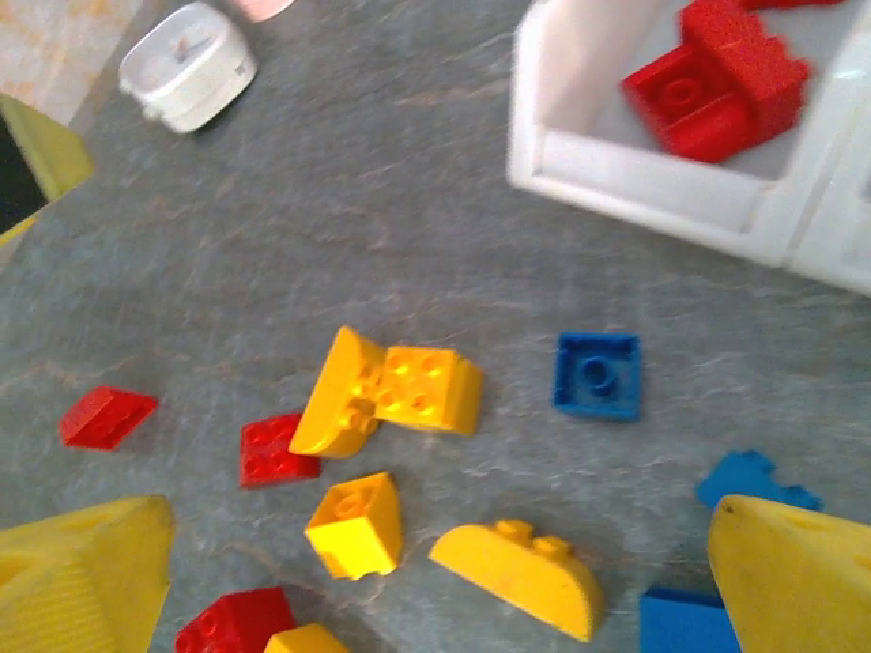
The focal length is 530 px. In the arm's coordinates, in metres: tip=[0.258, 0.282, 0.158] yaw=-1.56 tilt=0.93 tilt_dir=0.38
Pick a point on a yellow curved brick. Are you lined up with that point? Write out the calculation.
Yellow curved brick: pixel (517, 572)
Going straight down, the gripper lands at: (598, 533)
Offset right in the picture ≈ -0.024 m
Offset up in the picture ≈ -0.013 m
Picture right, in the arm's axes = (cos(yaw), sin(yaw)) = (cos(-1.56), sin(-1.56)) = (0.011, -1.000)
Picture up, in the arm's axes = (-sin(yaw), cos(yaw)) = (1.000, 0.011)
Move = offset right · picture right + offset up · picture up = -0.024 · (0.011, -1.000) + (-0.013) · (1.000, 0.011) = (-0.013, 0.024) m
Target = tip + move = (0.258, 0.282) + (-0.013, 0.024) = (0.245, 0.306) m
Distance to move = √((-0.013)² + 0.024²) = 0.027 m
Lined up (within 0.02 m)? 0.027 ≥ 0.02, so no
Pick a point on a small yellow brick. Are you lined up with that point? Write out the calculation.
Small yellow brick: pixel (354, 524)
Going straight down, the gripper lands at: (598, 533)
Offset right in the picture ≈ -0.095 m
Offset up in the picture ≈ 0.004 m
Picture right, in the arm's axes = (cos(yaw), sin(yaw)) = (cos(-1.56), sin(-1.56)) = (0.011, -1.000)
Picture up, in the arm's axes = (-sin(yaw), cos(yaw)) = (1.000, 0.011)
Move = offset right · picture right + offset up · picture up = -0.095 · (0.011, -1.000) + 0.004 · (1.000, 0.011) = (0.003, 0.095) m
Target = tip + move = (0.258, 0.282) + (0.003, 0.095) = (0.261, 0.377) m
Distance to move = √(0.003² + 0.095²) = 0.095 m
Lined up (within 0.02 m)? 0.095 ≥ 0.02, so no
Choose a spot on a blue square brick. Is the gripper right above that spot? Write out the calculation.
Blue square brick: pixel (596, 374)
Going straight down, the gripper lands at: (598, 533)
Offset right in the picture ≈ 0.009 m
Offset up in the picture ≈ 0.060 m
Picture right, in the arm's axes = (cos(yaw), sin(yaw)) = (cos(-1.56), sin(-1.56)) = (0.011, -1.000)
Picture up, in the arm's axes = (-sin(yaw), cos(yaw)) = (1.000, 0.011)
Move = offset right · picture right + offset up · picture up = 0.009 · (0.011, -1.000) + 0.060 · (1.000, 0.011) = (0.060, -0.008) m
Target = tip + move = (0.258, 0.282) + (0.060, -0.008) = (0.318, 0.274) m
Distance to move = √(0.060² + (-0.008)²) = 0.061 m
Lined up (within 0.02 m)? 0.061 ≥ 0.02, so no
